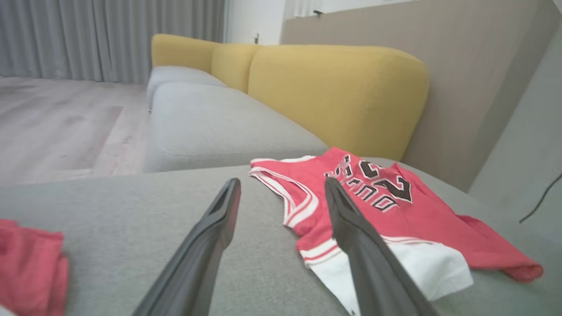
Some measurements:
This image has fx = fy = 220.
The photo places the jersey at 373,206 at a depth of 30.5 cm.
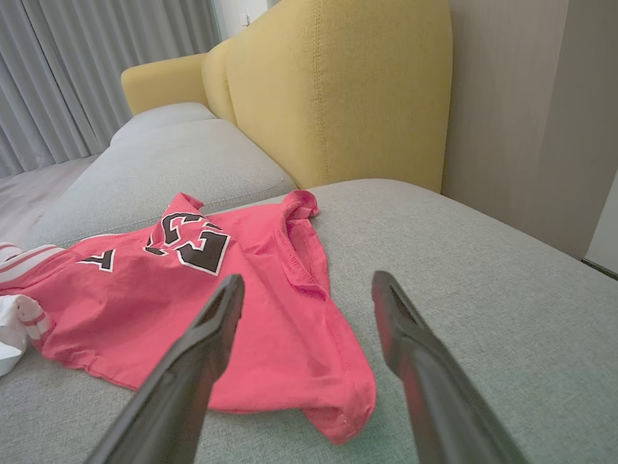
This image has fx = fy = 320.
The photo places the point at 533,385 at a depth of 17.8 cm.
